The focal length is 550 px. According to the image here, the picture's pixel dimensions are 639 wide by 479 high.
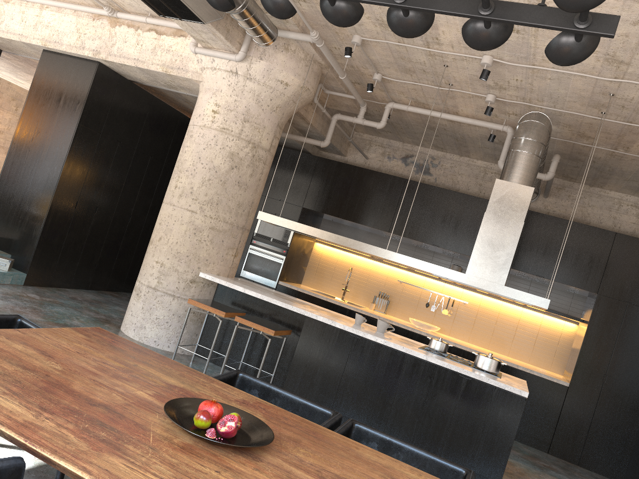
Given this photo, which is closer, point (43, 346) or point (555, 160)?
point (43, 346)

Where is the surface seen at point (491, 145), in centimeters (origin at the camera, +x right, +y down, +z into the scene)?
(247, -135, 796)

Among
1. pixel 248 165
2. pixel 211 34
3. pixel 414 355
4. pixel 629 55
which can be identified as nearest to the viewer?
pixel 629 55

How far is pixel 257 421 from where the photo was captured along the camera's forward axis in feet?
7.41

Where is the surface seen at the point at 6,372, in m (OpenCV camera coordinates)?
(-1.15, 0.49, 2.04)

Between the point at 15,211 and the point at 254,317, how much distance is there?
3.79m

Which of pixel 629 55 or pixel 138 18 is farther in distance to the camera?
pixel 138 18

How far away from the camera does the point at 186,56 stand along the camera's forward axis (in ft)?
21.3

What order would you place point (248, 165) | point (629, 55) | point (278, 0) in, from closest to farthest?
1. point (278, 0)
2. point (629, 55)
3. point (248, 165)

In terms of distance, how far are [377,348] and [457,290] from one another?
3.86 metres

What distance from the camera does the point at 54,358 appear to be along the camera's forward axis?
7.72 ft

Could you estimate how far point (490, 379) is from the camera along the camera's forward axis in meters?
4.93

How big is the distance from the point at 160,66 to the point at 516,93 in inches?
161

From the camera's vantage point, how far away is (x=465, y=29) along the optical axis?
2120 mm

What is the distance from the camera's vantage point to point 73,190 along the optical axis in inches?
288

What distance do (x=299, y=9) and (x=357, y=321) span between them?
10.7ft

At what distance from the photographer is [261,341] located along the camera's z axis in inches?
239

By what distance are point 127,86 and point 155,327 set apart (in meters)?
3.56

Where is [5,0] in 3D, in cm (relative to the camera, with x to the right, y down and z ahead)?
(-432, -329, 761)

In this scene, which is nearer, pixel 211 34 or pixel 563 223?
pixel 211 34

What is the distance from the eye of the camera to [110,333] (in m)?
3.05

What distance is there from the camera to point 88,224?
7.72 meters

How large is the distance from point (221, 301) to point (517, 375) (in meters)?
4.07
